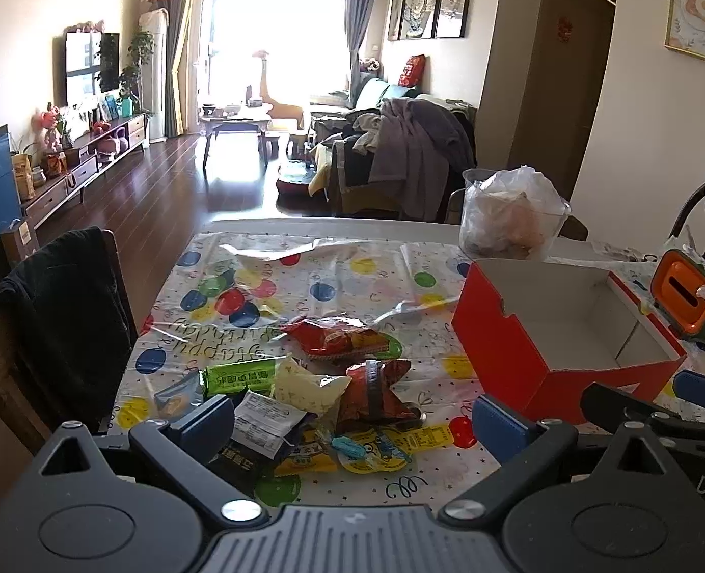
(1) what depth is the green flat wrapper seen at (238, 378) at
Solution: The depth is 39.3 cm.
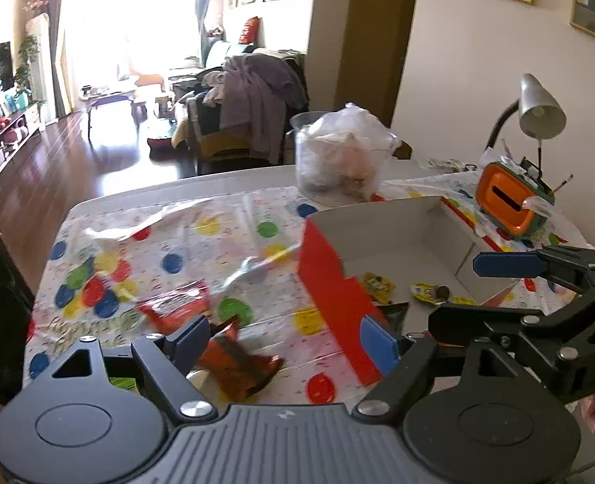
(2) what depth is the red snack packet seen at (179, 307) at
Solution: The depth is 35.8 cm.
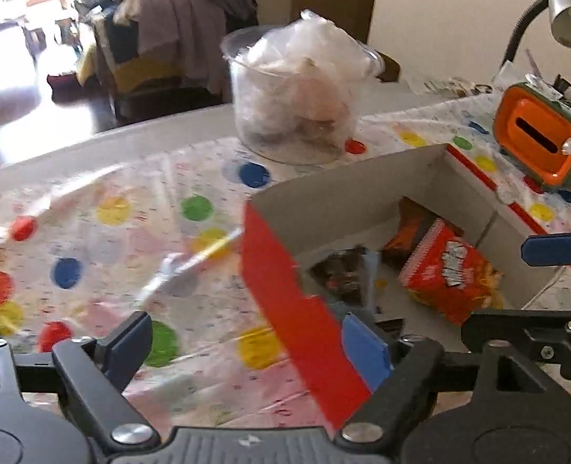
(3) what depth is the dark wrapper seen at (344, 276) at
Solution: The depth is 35.3 cm.
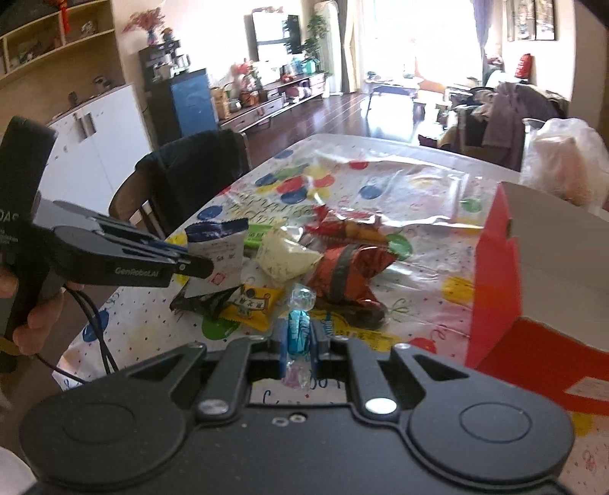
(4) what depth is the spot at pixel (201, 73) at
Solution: The depth is 189.9 cm.
